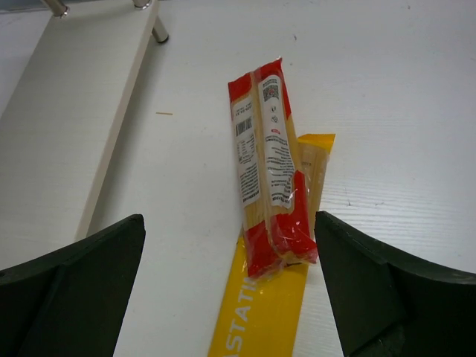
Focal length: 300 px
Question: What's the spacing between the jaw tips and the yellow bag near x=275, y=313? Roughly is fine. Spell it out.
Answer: twenty-one centimetres

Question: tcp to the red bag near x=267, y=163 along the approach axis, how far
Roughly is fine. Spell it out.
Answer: fourteen centimetres

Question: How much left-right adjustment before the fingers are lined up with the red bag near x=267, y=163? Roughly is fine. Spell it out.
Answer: right four centimetres

